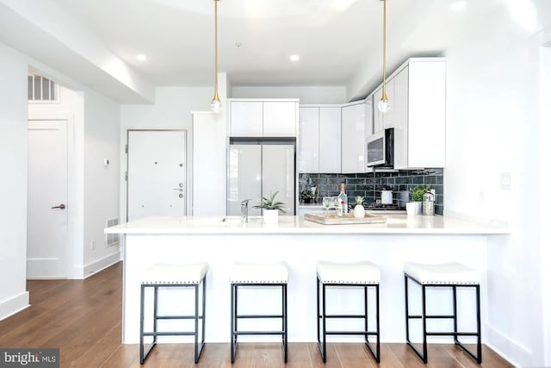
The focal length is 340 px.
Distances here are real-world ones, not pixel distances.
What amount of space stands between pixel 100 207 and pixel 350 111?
3.74 meters

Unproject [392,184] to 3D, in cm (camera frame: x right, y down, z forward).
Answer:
(159, 1, 459)

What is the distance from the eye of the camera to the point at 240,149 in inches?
173

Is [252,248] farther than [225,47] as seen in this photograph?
No

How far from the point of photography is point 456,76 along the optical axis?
2.98 m

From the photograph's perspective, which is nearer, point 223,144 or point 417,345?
point 417,345

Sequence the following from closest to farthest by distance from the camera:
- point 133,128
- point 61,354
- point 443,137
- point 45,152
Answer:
point 61,354, point 443,137, point 45,152, point 133,128

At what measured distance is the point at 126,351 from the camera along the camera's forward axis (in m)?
2.40

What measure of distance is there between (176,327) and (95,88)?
3.37 meters

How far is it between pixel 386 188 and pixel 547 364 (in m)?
2.94

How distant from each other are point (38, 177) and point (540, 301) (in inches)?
203

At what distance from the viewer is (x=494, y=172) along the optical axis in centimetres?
246

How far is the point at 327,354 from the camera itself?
2342 mm

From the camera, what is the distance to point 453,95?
9.99ft

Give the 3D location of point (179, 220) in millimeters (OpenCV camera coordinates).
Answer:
(-798, 301, 2795)

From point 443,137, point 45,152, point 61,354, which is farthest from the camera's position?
point 45,152

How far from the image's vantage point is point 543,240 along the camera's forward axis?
2.01 m

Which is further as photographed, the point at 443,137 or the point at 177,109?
the point at 177,109

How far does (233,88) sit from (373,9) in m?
2.76

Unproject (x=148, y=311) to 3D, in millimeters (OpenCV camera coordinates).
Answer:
(-960, 963, 2541)

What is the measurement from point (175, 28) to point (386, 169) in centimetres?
278

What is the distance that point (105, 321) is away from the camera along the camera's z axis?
2.95 metres

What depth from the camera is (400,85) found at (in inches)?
132
